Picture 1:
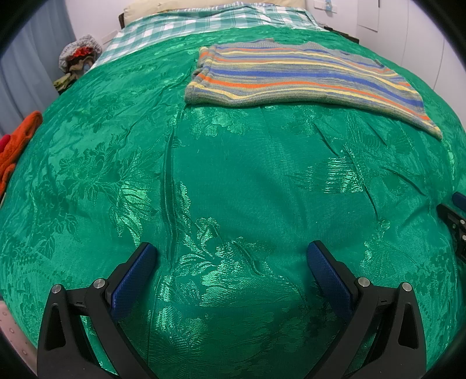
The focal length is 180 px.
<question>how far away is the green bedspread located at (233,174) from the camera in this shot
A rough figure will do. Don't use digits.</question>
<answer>Thirteen centimetres</answer>
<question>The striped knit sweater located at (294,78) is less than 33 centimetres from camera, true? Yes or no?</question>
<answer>Yes</answer>
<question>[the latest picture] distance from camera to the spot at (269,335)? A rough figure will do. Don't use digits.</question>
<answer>Seven centimetres</answer>
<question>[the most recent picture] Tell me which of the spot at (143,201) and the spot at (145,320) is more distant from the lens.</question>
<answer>The spot at (143,201)</answer>
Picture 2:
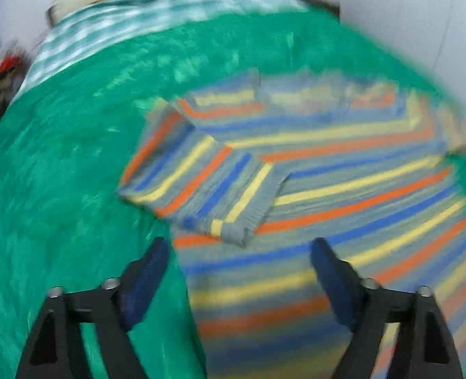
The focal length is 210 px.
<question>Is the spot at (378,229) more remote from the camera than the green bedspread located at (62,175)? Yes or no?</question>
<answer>No</answer>
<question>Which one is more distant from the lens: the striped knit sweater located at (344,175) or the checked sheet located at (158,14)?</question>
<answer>The checked sheet</answer>
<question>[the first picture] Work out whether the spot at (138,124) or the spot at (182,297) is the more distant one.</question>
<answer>The spot at (138,124)</answer>
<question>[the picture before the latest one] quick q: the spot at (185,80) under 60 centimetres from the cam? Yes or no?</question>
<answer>Yes</answer>
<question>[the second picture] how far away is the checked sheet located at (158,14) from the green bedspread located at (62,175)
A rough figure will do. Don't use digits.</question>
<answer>Ninety-eight centimetres</answer>
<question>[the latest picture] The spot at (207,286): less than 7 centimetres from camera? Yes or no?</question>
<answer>No</answer>
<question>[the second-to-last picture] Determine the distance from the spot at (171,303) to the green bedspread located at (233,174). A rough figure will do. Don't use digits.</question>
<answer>Ten centimetres</answer>
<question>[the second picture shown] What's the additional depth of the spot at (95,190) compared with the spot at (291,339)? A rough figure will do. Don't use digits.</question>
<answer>Nine centimetres</answer>
